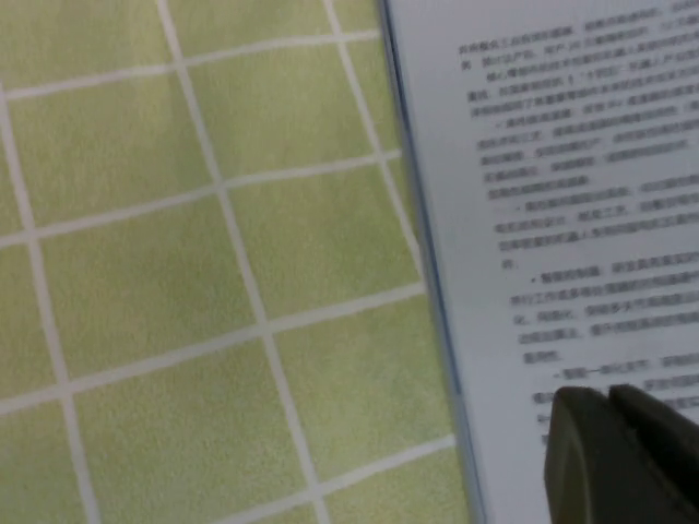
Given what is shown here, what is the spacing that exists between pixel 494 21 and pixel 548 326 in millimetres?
115

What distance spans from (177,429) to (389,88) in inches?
5.07

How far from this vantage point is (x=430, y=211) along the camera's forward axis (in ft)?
0.691

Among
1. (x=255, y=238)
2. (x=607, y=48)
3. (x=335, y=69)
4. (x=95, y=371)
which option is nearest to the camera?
(x=95, y=371)

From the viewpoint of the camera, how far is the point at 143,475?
0.170m

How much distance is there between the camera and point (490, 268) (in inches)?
8.16

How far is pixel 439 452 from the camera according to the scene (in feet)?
0.607

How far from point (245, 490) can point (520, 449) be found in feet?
0.256

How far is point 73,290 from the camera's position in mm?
182

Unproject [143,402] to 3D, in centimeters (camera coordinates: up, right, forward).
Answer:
(-3.5, -5.3, 17.6)

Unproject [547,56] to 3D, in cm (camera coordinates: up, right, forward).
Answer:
(7.8, 7.3, 24.0)

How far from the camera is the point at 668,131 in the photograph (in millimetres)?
237

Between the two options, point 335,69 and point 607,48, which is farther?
point 607,48

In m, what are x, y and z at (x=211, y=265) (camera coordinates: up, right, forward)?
(0.002, -0.039, 0.191)

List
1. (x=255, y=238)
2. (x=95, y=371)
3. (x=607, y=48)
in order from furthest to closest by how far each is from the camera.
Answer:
(x=607, y=48), (x=255, y=238), (x=95, y=371)

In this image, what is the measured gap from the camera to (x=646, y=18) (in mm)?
252

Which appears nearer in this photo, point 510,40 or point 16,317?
point 16,317

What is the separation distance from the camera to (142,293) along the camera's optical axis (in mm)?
185

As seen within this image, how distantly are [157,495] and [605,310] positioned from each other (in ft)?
0.468

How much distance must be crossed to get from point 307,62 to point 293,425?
4.69 inches

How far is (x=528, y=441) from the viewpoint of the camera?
0.191 meters

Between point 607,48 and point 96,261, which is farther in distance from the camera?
point 607,48

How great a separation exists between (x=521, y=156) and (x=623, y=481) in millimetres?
159
